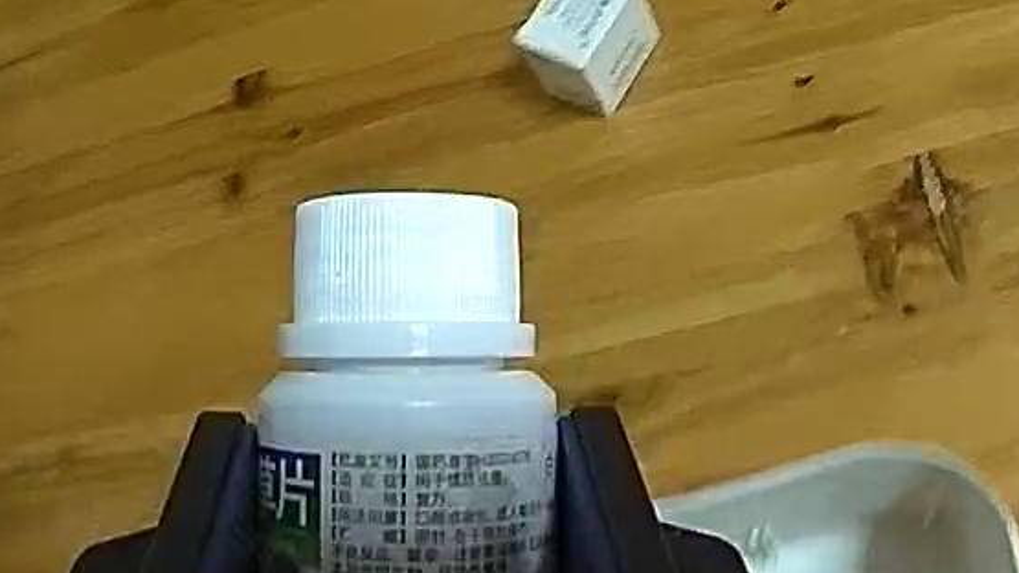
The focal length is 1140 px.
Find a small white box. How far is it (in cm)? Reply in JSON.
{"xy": [592, 26], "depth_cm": 40.6}
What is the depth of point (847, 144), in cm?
38.7
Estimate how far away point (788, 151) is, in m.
0.40
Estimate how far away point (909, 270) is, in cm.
35.6
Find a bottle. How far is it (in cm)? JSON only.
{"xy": [408, 425], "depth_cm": 10.2}
